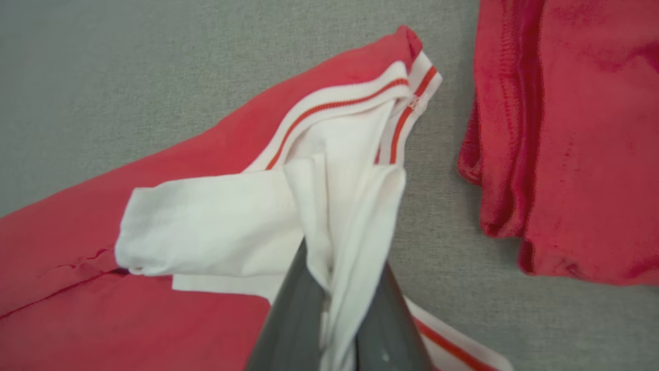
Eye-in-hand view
From where the picture was taken, the point at (549, 106) is about 9.5 cm away.
Comparing how far the point at (104, 145) and the point at (557, 358) are from the camera, the farther is the point at (104, 145).
Of the point at (106, 128) and the point at (500, 198), nearest the camera position is the point at (500, 198).
The point at (83, 171) sits 20.0 cm from the camera.
Seen from the camera, the point at (211, 80) lies at a depth of 18.6 cm.
Straight-line distance, the point at (549, 106) to the point at (106, 128): 28.6 cm.
